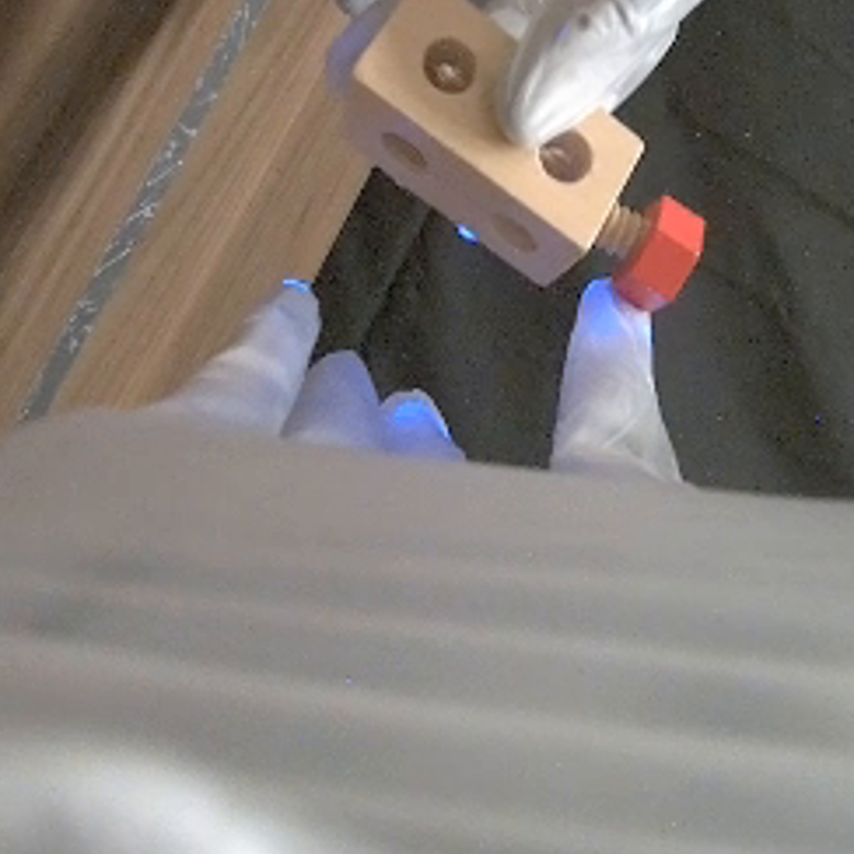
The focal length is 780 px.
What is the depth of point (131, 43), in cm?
26.4
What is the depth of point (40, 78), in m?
0.234
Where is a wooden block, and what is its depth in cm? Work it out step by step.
Location: (516, 194)
Opposite edges: (371, 43), (601, 226)
Size in pixels = sqrt((601 - 371)^2 + (226 - 43)^2) = 294 px
True size: about 6.1 cm
Depth = focal length * true size / size in pixels = 780 * 6.1 / 294 = 16.2 cm
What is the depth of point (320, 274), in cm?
58.0
